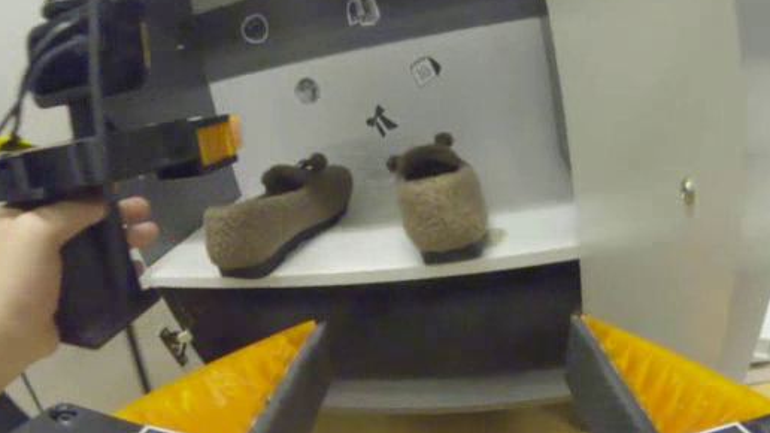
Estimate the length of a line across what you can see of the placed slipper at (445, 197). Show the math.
Actual size ≈ 6.7 cm
Edge pixels: (401, 209), (480, 189)
Size in pixels = sqrt((480 - 401)^2 + (209 - 189)^2) = 81 px
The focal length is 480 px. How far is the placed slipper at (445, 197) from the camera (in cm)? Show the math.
Distance from the camera = focal length * actual size / size in pixels = 480 * 6.7 / 81 = 39.7 cm
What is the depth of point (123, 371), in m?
0.347
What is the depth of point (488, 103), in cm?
66.6
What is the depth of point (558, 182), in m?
0.547
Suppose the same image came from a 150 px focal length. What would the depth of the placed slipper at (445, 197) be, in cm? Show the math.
Distance from the camera = focal length * actual size / size in pixels = 150 * 6.7 / 81 = 12.4 cm
